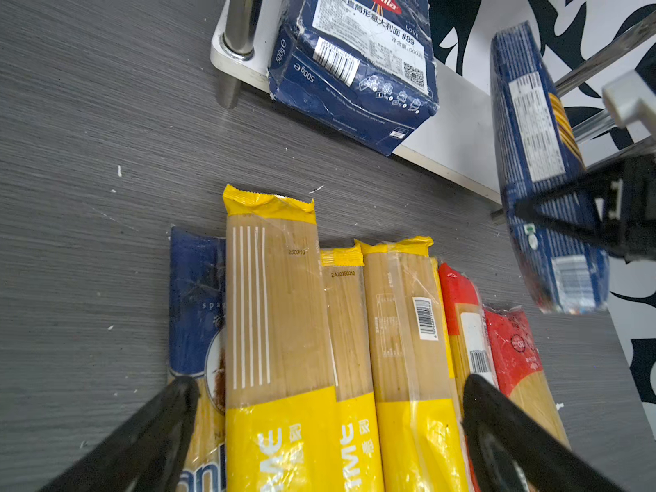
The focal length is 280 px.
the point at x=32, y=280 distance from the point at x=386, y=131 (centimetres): 29.4
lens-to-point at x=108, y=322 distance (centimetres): 20.0
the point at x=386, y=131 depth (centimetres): 25.9
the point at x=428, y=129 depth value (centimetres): 34.9
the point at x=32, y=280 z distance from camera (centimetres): 18.7
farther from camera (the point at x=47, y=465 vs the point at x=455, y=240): point at x=455, y=240
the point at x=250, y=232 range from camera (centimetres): 22.0
